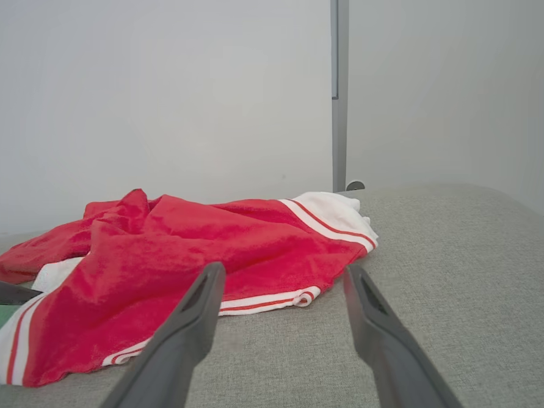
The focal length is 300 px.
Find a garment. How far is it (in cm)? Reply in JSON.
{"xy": [119, 261], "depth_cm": 26.3}
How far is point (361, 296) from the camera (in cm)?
9.2
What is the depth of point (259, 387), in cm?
20.8
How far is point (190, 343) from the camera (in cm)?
7.9
